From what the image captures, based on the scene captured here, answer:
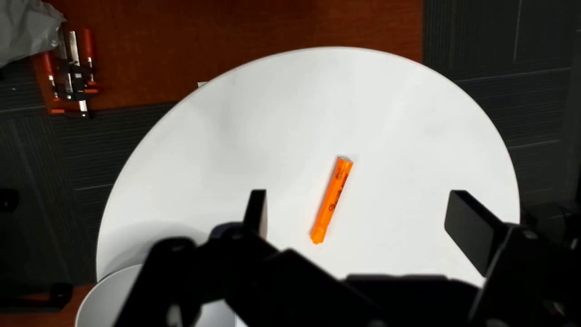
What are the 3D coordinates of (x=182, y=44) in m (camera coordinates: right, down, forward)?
(-0.337, -0.367, 1.014)

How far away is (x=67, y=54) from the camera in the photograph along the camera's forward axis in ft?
3.162

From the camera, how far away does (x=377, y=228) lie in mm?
462

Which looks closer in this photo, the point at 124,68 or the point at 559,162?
the point at 124,68

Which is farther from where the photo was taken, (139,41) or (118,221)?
(139,41)

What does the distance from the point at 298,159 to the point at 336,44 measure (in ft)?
2.613

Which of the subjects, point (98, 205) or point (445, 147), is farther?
point (98, 205)

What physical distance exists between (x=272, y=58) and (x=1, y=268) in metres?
1.326

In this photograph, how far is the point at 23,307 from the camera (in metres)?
1.091

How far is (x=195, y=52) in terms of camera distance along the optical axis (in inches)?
40.45

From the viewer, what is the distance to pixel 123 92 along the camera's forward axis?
1.030 metres

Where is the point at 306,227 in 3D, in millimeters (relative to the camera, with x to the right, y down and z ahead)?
(17, 83, 443)

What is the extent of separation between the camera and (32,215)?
1100mm

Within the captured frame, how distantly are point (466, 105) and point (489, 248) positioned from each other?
0.355 meters

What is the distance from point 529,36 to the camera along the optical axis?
1.210 metres

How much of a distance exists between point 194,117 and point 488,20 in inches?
47.58

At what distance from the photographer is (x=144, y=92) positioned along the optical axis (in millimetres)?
1038

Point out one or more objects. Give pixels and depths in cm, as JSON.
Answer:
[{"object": "marker", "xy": [331, 201], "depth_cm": 40.1}, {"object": "white table", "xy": [385, 113], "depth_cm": 41.3}]
